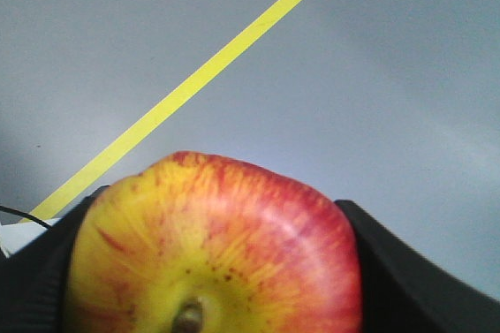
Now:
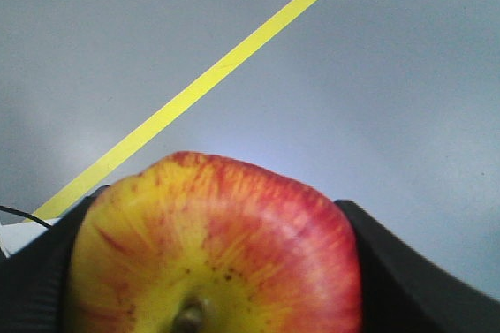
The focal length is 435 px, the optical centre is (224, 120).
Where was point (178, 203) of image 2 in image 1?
moved
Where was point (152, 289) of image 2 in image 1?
moved
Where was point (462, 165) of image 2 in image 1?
[492, 106]
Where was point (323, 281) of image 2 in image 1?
moved
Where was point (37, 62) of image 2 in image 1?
[78, 28]
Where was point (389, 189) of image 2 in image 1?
[424, 130]
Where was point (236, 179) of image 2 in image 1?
moved
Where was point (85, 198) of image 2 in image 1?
on the gripper
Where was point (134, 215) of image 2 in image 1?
moved
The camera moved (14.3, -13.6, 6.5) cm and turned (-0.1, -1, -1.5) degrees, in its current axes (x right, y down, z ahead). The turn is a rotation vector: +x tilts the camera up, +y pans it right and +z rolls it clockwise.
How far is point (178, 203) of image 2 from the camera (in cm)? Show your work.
Match in image 1: it moved, so can't triangulate
Depth ~ 9.0 cm
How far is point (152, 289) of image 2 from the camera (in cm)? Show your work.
Match in image 1: it moved, so can't triangulate
Depth ~ 8.8 cm
